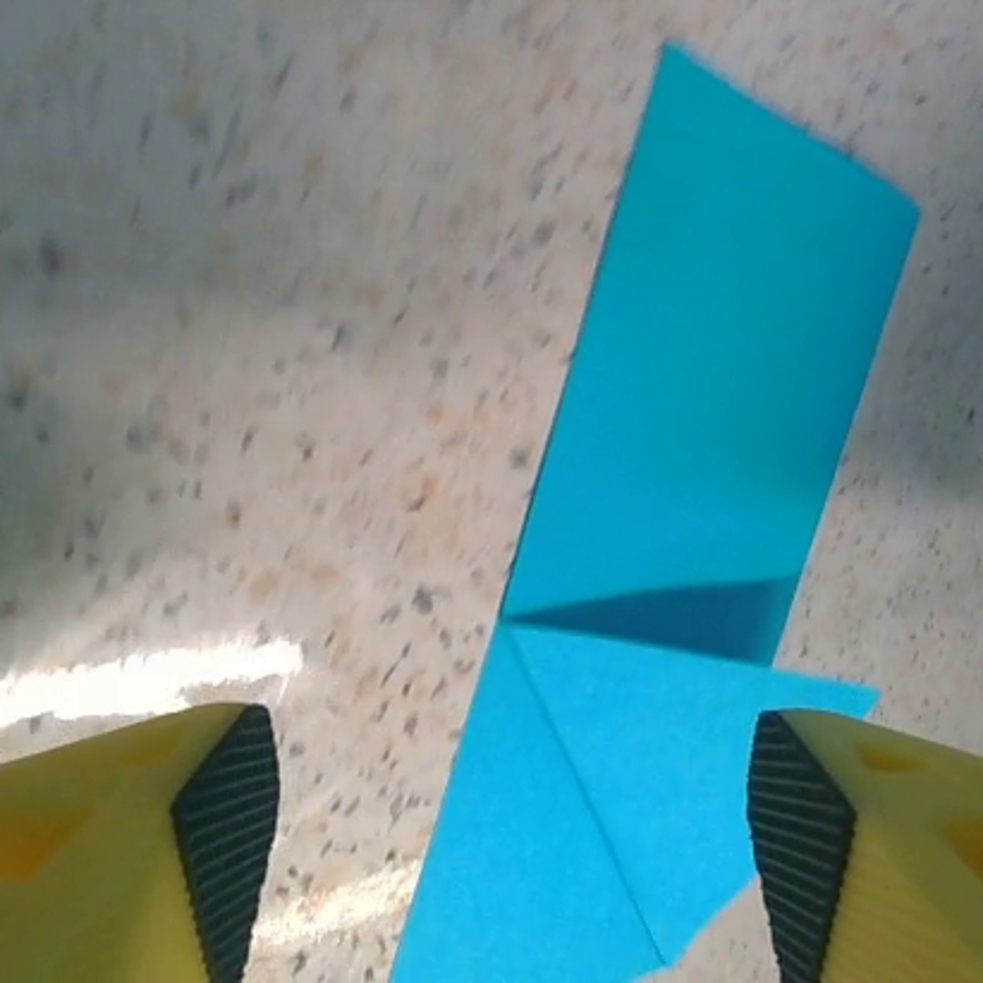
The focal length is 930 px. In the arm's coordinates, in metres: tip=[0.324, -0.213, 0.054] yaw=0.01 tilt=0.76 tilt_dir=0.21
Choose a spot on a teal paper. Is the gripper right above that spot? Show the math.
Teal paper: pixel (591, 833)
Spot straight below the gripper: (286, 582)
Error right in the image ~ 0.061 m
Error up in the image ~ -0.082 m
Image right, in the arm's axes = (cos(yaw), sin(yaw)) = (cos(0.01), sin(0.01)) = (1.000, 0.010)
Image up, in the arm's axes = (-sin(yaw), cos(yaw)) = (-0.010, 1.000)
Move = error right * image right + error up * image up = 0.061 * (1.000, 0.010) + (-0.082) * (-0.010, 1.000) = (0.062, -0.081) m
Goal = tip + move = (0.324, -0.213) + (0.062, -0.081) = (0.386, -0.294) m
Length of the move = sqrt(0.062**2 + (-0.081)**2) = 0.102 m
Lined up (within 0.02 m)? 0.102 >= 0.02, so no
